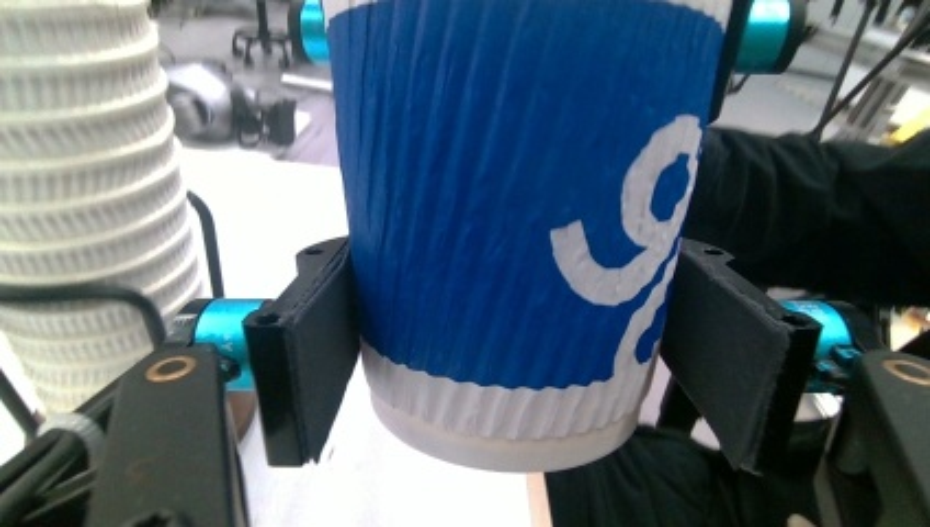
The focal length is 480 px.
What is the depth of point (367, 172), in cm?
7.2
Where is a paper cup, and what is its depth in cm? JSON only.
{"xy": [525, 104], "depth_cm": 6.0}
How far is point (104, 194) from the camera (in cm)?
16.1
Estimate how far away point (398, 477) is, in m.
0.266
